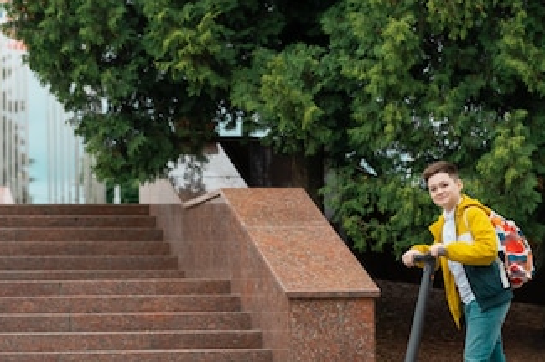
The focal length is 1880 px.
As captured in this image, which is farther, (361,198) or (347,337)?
(361,198)

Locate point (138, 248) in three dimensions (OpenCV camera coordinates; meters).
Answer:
(-1.34, 0.68, 18.87)

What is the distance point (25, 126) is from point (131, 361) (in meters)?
14.9

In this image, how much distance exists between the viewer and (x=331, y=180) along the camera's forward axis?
63.4ft

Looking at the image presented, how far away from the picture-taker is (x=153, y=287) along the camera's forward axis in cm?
1663

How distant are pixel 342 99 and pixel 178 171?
2657 millimetres

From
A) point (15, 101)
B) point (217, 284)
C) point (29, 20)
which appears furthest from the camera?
point (15, 101)

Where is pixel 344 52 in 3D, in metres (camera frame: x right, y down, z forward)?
(0.68, -1.21, 17.85)

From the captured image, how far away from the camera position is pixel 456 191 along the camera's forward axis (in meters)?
11.0

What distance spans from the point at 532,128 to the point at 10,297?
4.98 meters

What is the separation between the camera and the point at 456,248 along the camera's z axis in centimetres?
1074

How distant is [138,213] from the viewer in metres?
20.4

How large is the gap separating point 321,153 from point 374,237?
2393mm

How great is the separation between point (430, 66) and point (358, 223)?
1.63 metres

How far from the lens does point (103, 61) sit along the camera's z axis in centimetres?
1945

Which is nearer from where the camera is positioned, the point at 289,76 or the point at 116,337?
the point at 116,337

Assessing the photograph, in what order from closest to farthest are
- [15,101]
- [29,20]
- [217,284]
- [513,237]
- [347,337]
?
[513,237], [347,337], [217,284], [29,20], [15,101]

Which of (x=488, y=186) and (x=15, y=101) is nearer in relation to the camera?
(x=488, y=186)

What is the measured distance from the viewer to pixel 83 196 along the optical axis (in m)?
25.0

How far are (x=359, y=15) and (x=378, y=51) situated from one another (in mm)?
473

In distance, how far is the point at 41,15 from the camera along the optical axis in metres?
19.7

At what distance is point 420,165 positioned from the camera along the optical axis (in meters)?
17.5

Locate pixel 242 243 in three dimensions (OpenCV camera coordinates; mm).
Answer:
(-251, 523, 15676)
